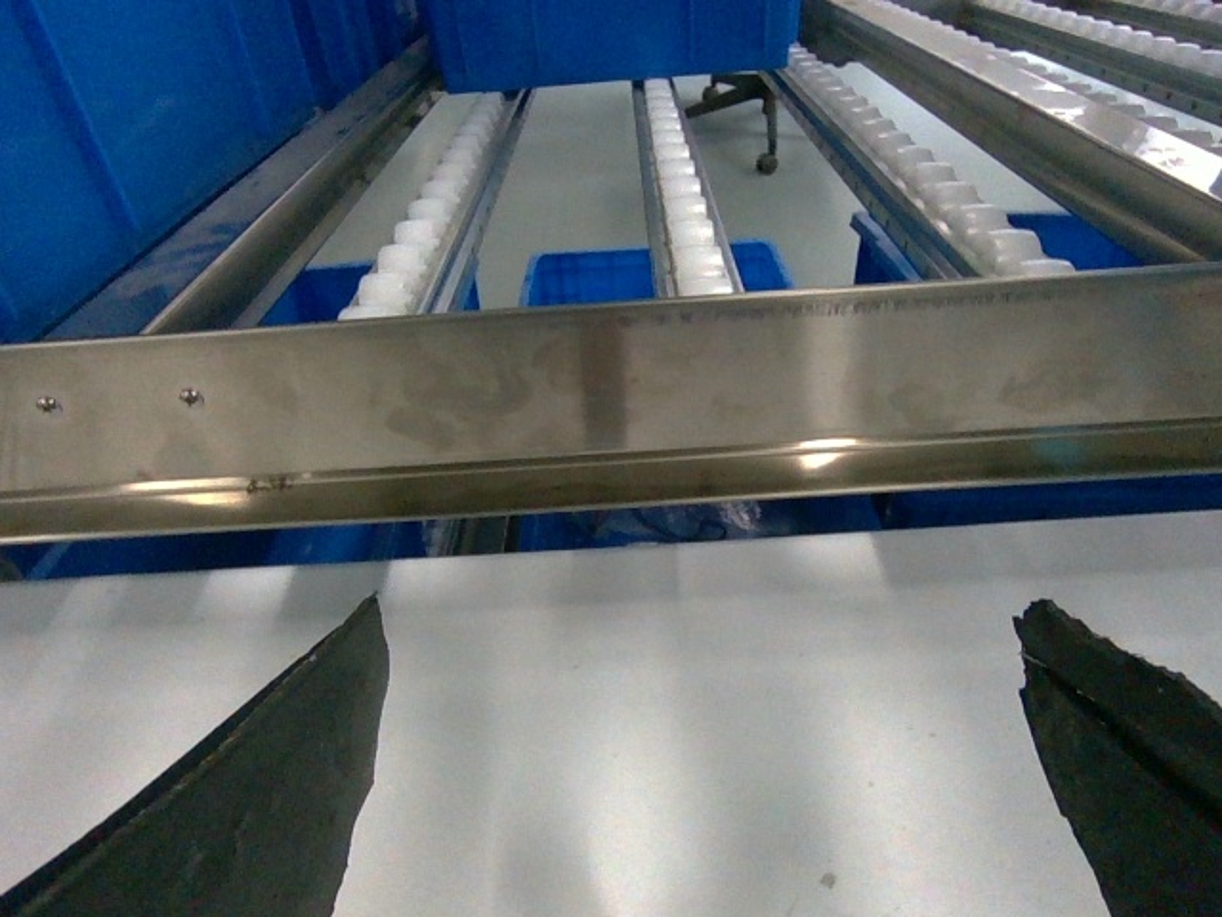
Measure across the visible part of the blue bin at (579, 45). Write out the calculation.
Real size ≈ 31.7 cm
Endpoints: (434, 45), (787, 45)
Apparent size = 787 - 434 = 353 px
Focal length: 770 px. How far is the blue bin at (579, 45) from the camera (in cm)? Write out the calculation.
Distance = focal length × real size / apparent size = 770 × 31.7 / 353 = 69.1 cm
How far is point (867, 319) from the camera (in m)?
0.27
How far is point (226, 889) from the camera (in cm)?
6.7
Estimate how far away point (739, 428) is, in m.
0.30
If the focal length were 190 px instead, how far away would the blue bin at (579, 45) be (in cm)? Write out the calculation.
Distance = focal length × real size / apparent size = 190 × 31.7 / 353 = 17.1 cm
